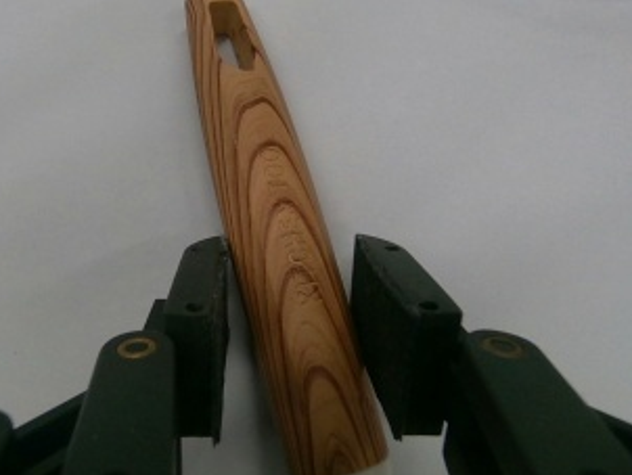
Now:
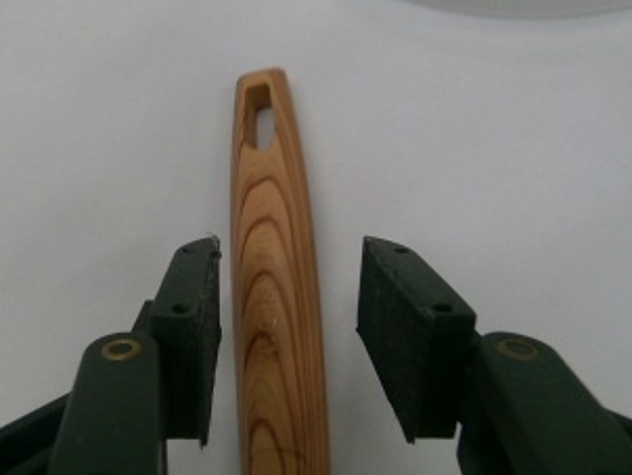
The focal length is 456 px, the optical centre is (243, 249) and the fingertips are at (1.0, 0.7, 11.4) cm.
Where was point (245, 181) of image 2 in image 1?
[233, 107]
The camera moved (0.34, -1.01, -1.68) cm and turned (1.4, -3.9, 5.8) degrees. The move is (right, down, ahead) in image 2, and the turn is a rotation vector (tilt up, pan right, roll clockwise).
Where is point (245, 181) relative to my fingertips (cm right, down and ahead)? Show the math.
In image 1: (233, 107)
Lens distortion: small
Without the rotation = (233, 107) rotated by (-1.4, 3.9, -5.8) degrees = (250, 119)
Shift in y = 119 - 181 = -62 px
Pixels from centre = 119 - 249 = -130 px
Depth = (focal length · move down - pixels from centre · move ahead) / shift = (456 · (-1.01) - (-130) · (-1.68)) / (-62) = (-460.56 - 218.4) / (-62) = -678.96 / (-62) = 11.0 cm
Right of the camera = (x - centre x) · depth / focal length = (245 - 243) · 11.0 / 456 = 0.0 cm
Down from the camera = (y - centre y) · depth / focal length = (181 - 249) · 11.0 / 456 = -1.6 cm
Offset = (right, down, depth) - fingertips = (0.0, -1.6, 11.0) - (1.0, 0.7, 11.4) = (-1.0, -2.3, -0.4) cm
If I closed now, would that point be between the fingertips? no
